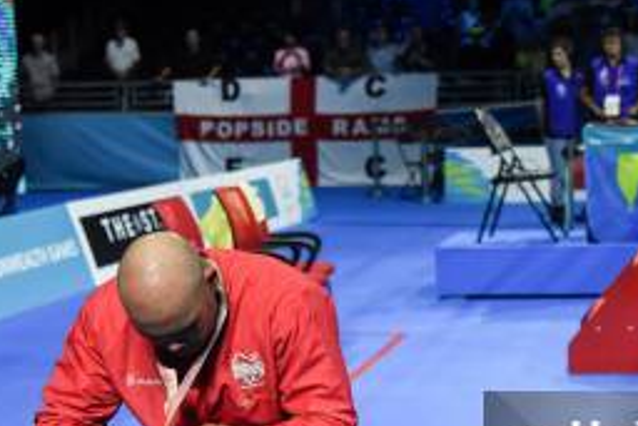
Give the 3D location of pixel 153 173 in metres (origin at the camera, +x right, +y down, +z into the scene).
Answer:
(-1.97, -0.47, 17.02)

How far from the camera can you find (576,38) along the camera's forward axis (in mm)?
17425

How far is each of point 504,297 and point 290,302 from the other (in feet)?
18.8

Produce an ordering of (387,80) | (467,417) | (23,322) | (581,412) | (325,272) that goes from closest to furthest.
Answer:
1. (581,412)
2. (467,417)
3. (325,272)
4. (23,322)
5. (387,80)

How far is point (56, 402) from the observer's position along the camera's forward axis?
114 inches

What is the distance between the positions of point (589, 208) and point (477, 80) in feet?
26.8

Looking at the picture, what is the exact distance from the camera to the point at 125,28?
63.2 feet

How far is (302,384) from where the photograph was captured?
2.80 m

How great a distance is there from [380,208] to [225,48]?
20.3 ft

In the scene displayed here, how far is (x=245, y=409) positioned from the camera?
2833 mm

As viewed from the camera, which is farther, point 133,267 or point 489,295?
point 489,295

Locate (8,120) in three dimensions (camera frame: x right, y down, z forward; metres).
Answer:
(-3.70, -1.09, 17.12)

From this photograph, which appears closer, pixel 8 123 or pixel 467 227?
pixel 467 227

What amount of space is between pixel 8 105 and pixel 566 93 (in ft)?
29.2

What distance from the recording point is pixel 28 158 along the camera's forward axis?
1747 centimetres

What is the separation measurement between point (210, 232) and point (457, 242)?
2158 mm

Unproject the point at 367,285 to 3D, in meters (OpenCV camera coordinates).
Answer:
(0.31, 0.46, 9.12)

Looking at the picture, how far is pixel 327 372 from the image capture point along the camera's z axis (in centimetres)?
280

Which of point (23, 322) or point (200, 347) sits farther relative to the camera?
point (23, 322)

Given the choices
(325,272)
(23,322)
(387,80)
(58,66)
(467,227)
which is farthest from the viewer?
(58,66)

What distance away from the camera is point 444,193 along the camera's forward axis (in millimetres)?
14843

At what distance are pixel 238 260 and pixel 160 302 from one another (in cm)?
33

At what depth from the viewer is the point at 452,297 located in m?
8.51
